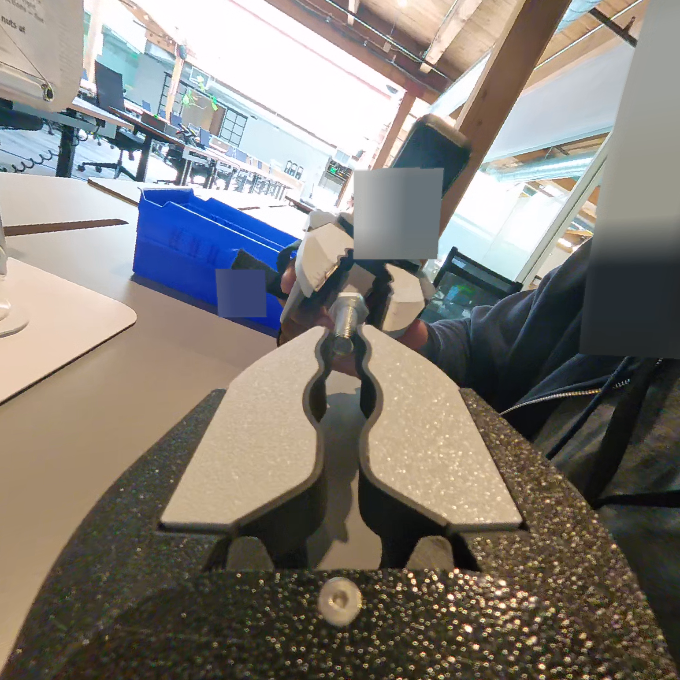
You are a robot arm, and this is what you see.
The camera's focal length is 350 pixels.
How far into the scene is pixel <186, 423>, counting from the camera?

8.2 centimetres

How far from the camera would you say pixel <522, 183> is?

463.0 centimetres

hey which is further back, pixel <337, 389> or pixel <187, 169>

Pixel <187, 169>

I want to know how far pixel <537, 178> is from the camera.

455.2 centimetres

